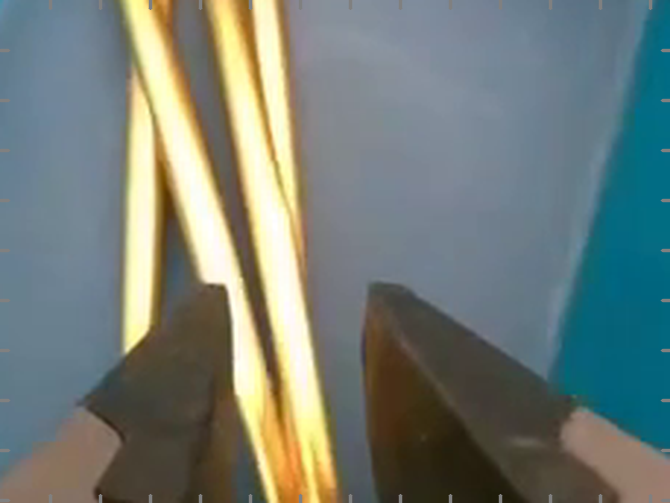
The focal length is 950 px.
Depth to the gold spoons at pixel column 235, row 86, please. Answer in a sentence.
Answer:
Seen from the camera, the gold spoons at pixel column 235, row 86 lie at a depth of 15.5 cm.
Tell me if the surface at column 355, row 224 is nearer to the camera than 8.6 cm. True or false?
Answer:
false
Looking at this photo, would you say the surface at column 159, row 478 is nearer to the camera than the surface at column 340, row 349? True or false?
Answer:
true
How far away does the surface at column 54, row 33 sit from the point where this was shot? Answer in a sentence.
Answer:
The surface at column 54, row 33 lies at roughly 15.8 cm from the camera.
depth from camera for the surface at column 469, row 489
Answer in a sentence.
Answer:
From the lens, the surface at column 469, row 489 is about 7.2 cm away.
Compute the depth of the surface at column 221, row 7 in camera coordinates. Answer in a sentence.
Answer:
Along the camera's viewing axis, the surface at column 221, row 7 is 15.7 cm out.
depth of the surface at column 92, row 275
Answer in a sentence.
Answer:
The surface at column 92, row 275 sits 15.6 cm from the camera.
